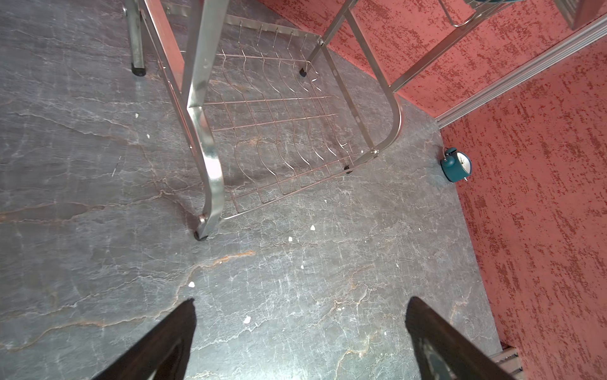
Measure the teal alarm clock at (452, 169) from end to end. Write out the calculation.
True span ≈ 9.0 cm
Edge pixels: (447, 178), (464, 154)
Span in pixels = sqrt((464 - 447)^2 + (178 - 154)^2) = 29 px
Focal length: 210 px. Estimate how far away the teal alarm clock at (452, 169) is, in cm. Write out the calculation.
Distance from the camera = focal length * true span / span in pixels = 210 * 9.0 / 29 = 65.2 cm
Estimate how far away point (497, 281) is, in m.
0.649
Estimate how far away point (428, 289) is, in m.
0.473
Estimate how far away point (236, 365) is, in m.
0.246
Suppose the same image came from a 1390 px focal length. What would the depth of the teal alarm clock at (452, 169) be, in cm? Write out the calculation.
Distance from the camera = focal length * true span / span in pixels = 1390 * 9.0 / 29 = 431.4 cm
